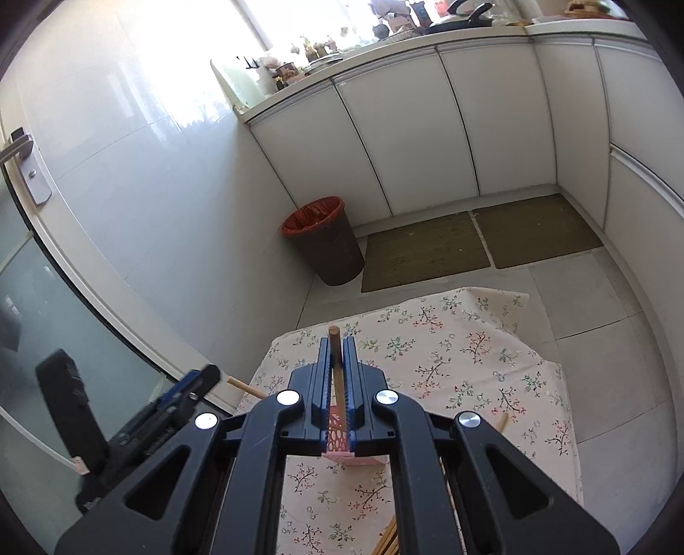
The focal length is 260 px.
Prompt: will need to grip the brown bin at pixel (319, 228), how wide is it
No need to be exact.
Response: Roughly 0.21 m.

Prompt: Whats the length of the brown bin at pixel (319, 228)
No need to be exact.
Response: I make the brown bin at pixel (319, 228) about 0.36 m.

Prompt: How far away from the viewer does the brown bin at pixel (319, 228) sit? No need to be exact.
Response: Around 0.89 m.

